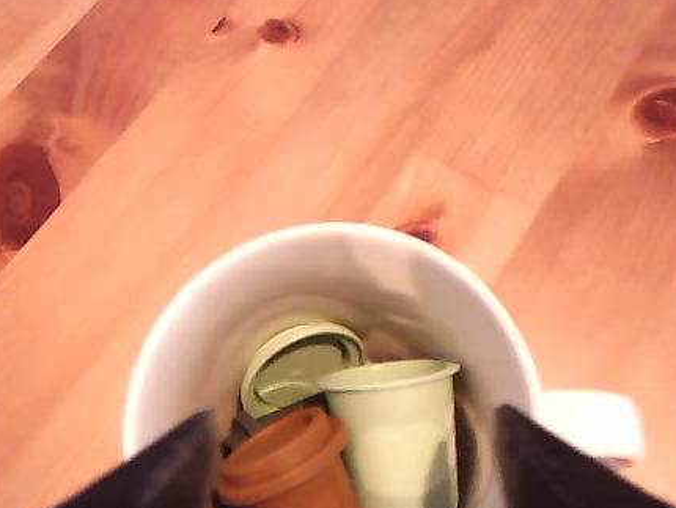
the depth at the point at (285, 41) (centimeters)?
Around 27.0 cm.
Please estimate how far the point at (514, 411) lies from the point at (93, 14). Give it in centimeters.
22.9 cm or so.
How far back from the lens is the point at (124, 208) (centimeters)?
Somewhere near 24.5 cm.
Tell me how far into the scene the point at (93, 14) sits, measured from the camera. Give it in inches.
I'd estimate 10.9 in.
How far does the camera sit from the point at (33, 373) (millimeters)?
223 mm.
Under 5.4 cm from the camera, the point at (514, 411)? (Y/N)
N
